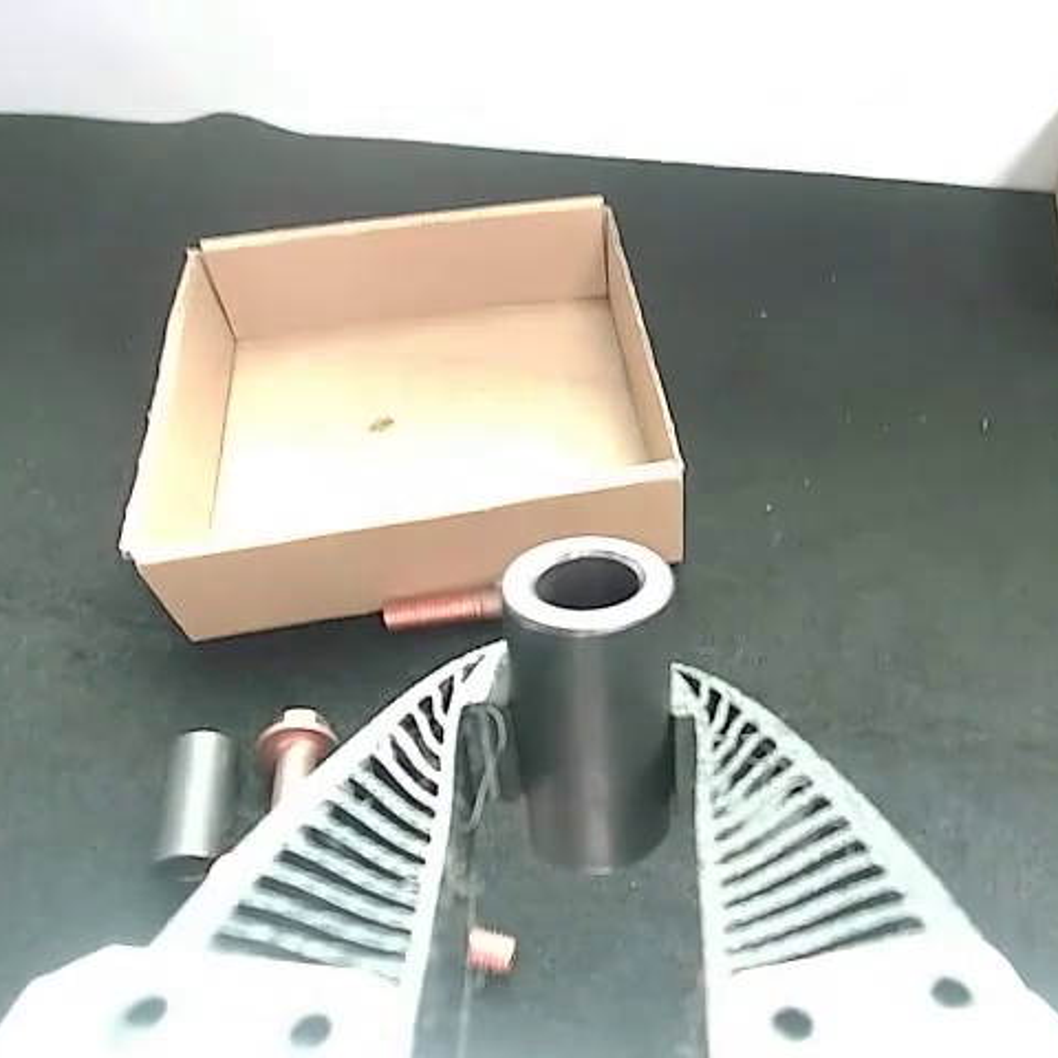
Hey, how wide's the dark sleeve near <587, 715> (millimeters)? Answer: About 19 millimeters.
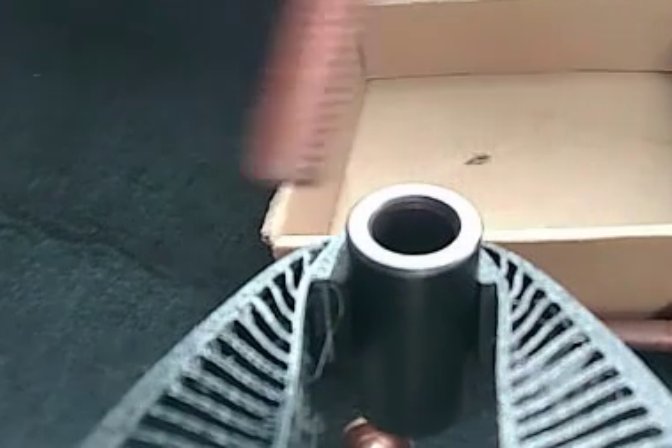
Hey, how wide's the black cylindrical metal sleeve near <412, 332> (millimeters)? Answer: About 20 millimeters.
